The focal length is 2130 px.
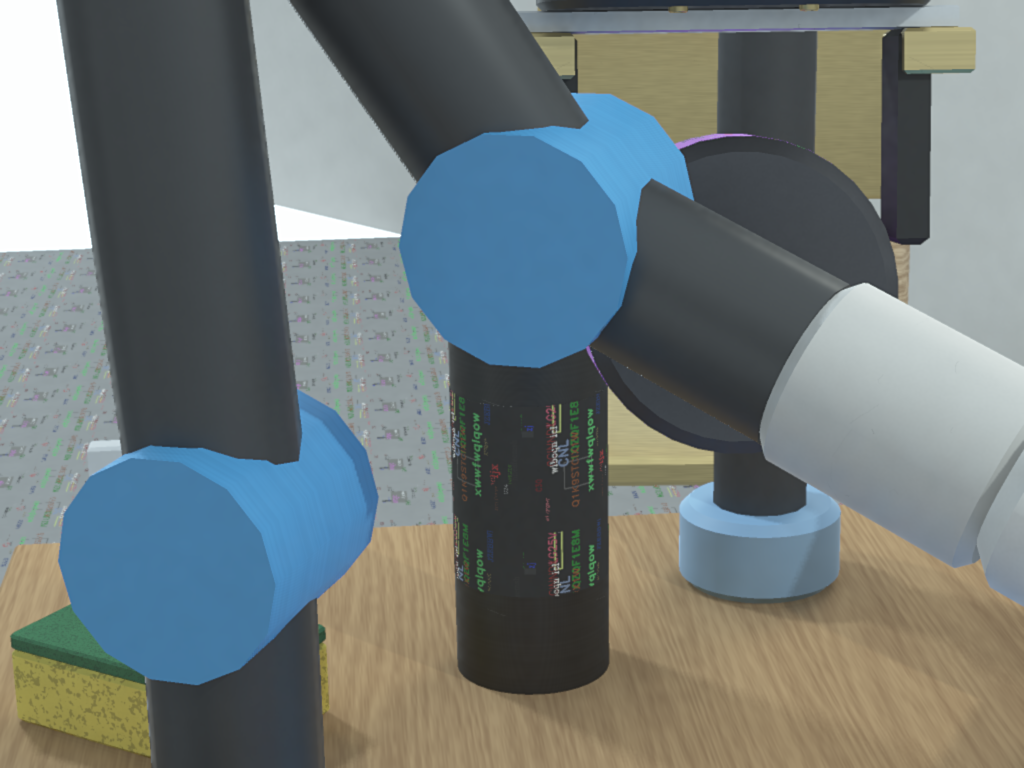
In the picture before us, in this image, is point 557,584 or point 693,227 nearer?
point 693,227

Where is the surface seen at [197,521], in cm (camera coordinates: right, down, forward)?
(-6.9, 3.0, 46.6)

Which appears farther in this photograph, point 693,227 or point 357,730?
point 357,730

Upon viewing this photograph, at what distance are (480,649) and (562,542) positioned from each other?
56mm

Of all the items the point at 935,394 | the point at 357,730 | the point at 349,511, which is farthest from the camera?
the point at 357,730

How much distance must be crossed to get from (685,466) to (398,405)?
1.76 metres

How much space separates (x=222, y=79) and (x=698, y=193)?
0.497ft

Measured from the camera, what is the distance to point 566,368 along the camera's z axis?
0.78 metres

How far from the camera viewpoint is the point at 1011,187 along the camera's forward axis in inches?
148.18

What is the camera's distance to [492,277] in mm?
479

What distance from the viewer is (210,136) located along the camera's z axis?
45.7 cm

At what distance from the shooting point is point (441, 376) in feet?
12.93

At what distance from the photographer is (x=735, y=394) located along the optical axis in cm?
46.7

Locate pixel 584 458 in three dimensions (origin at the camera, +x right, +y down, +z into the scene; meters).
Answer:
(0.027, 0.028, 0.793)

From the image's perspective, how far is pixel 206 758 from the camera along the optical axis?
494 mm

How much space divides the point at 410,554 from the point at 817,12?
0.45 metres

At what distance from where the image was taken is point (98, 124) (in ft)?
1.50

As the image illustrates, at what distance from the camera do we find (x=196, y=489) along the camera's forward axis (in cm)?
46.4

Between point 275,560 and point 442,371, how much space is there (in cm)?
350.7

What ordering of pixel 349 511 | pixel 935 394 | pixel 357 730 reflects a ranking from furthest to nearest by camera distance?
1. pixel 357 730
2. pixel 349 511
3. pixel 935 394

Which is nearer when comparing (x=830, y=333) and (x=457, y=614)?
(x=830, y=333)

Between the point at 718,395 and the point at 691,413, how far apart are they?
9.7cm

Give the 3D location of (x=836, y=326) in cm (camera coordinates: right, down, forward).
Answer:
(7.0, -1.2, 45.7)
